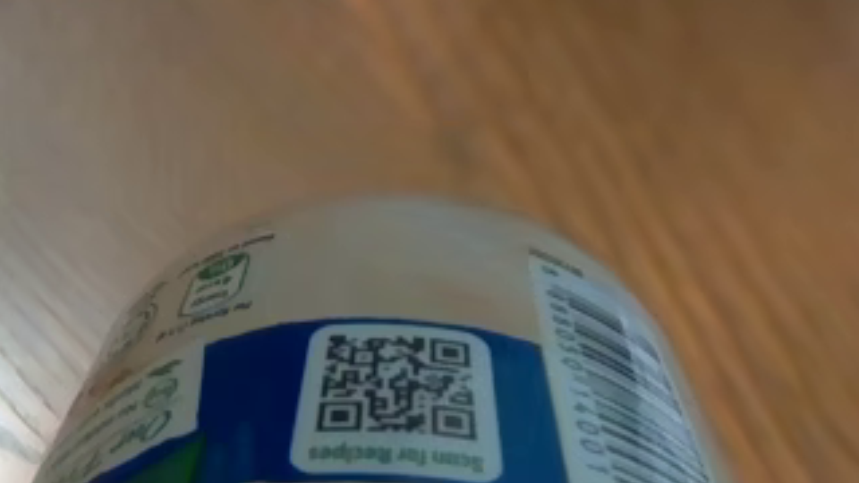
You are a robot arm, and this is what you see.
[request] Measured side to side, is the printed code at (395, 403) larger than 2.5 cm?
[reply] No
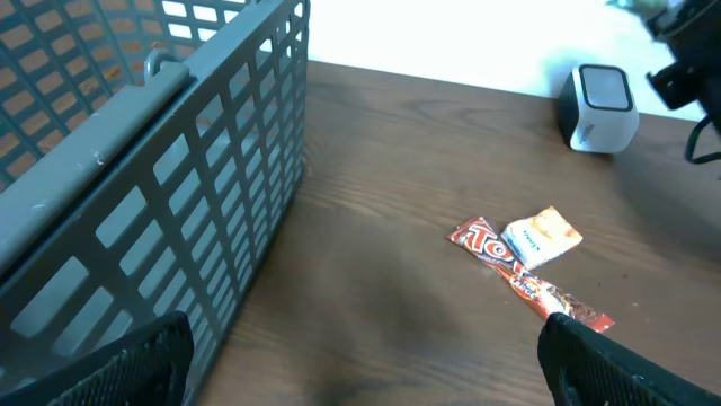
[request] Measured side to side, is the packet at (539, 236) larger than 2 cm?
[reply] Yes
